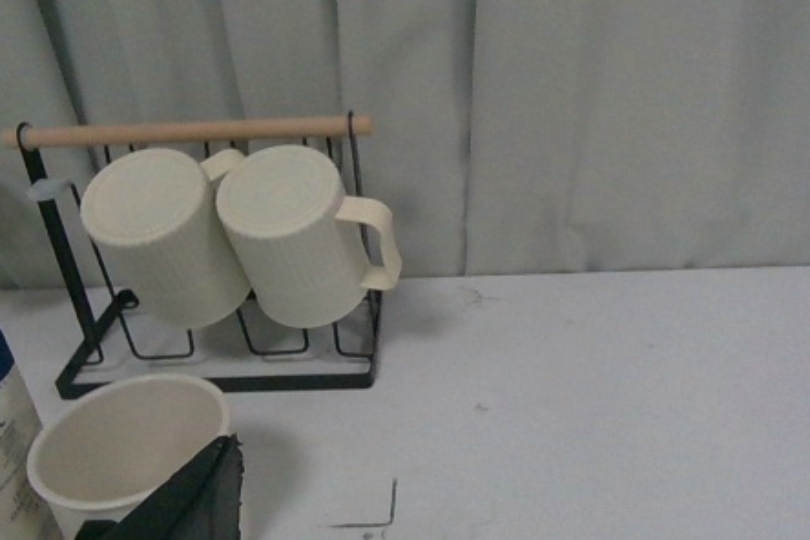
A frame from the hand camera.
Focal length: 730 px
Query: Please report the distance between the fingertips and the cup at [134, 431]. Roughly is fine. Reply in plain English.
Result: About 36cm from the cup at [134, 431].
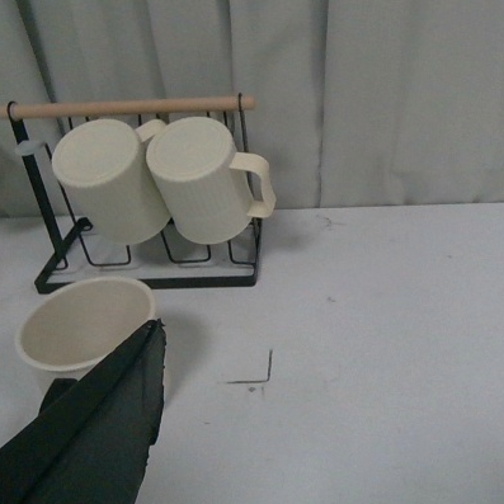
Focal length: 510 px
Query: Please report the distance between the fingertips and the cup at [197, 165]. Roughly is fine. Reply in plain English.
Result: About 33cm from the cup at [197, 165].
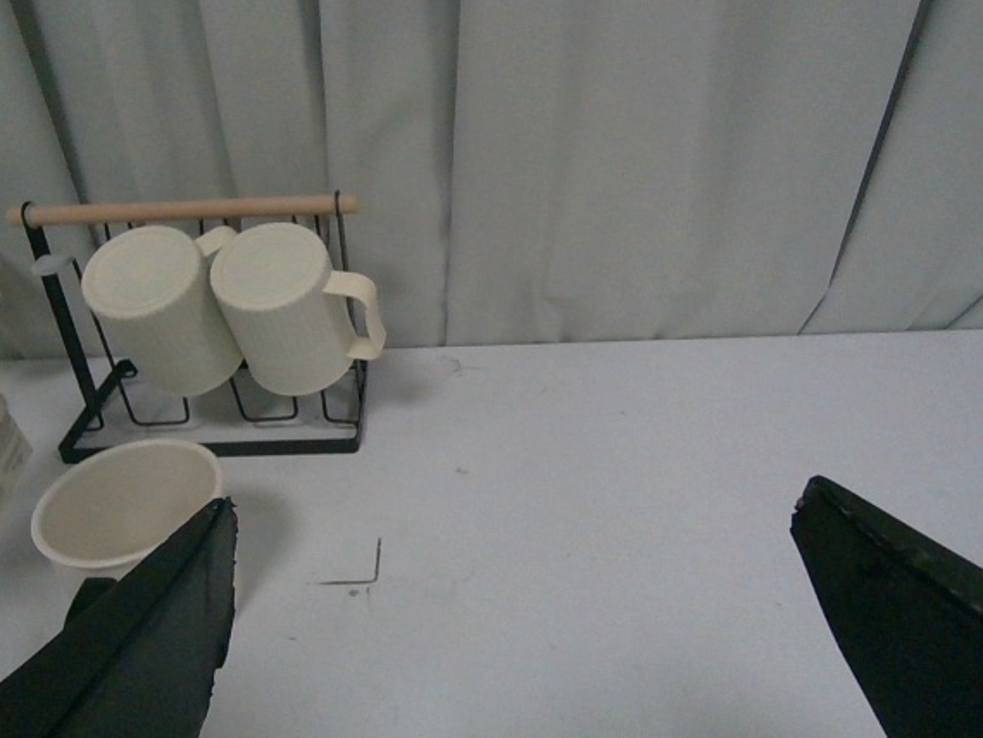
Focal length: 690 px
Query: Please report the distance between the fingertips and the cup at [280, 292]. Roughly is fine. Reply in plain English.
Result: About 33cm from the cup at [280, 292].
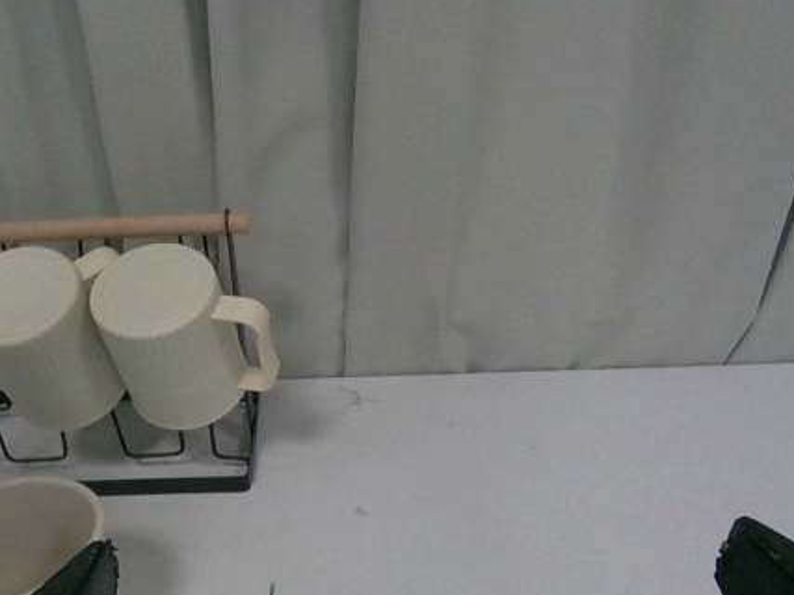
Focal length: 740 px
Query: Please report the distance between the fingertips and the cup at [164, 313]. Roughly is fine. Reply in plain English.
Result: About 34cm from the cup at [164, 313].
